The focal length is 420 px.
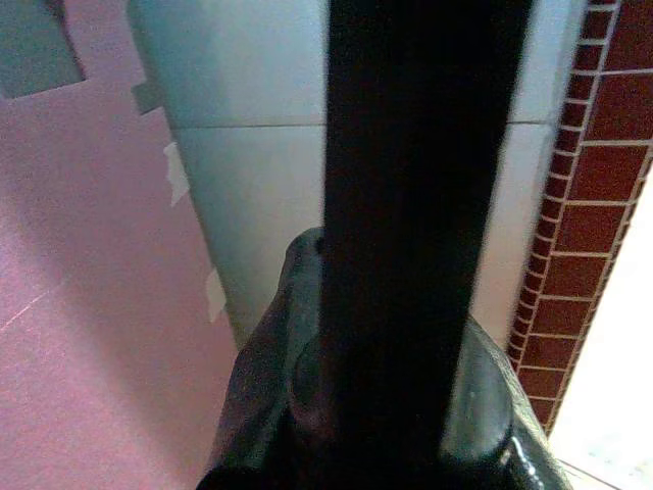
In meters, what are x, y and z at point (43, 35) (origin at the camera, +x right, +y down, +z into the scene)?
(-0.128, -0.094, 0.188)

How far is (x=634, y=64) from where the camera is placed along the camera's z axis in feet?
0.865

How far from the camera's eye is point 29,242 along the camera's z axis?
176 millimetres

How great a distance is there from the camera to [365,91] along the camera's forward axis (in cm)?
5.0

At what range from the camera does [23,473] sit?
0.576 ft

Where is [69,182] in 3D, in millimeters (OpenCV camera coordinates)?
(-122, -29, 197)

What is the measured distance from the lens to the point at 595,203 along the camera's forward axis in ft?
1.048

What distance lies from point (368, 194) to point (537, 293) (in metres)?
0.377

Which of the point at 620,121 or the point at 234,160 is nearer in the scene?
the point at 620,121

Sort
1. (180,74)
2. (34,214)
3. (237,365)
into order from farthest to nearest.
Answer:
(180,74) > (34,214) > (237,365)

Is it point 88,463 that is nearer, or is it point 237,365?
point 237,365

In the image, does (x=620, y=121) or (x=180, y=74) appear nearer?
(x=620, y=121)

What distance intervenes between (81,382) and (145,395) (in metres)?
0.056

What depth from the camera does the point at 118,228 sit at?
0.758 ft

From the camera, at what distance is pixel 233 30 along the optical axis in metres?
0.311

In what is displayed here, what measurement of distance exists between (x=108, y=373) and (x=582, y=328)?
1.277 ft

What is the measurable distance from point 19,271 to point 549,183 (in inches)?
13.37

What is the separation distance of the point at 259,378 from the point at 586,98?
31.2cm

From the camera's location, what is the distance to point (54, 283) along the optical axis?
0.188m

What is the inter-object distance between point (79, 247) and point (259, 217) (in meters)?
0.211

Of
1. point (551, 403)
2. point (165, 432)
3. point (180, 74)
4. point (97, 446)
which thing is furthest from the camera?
point (551, 403)

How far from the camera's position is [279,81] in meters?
0.325

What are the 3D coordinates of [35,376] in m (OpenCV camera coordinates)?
(-0.126, 0.058, 0.179)
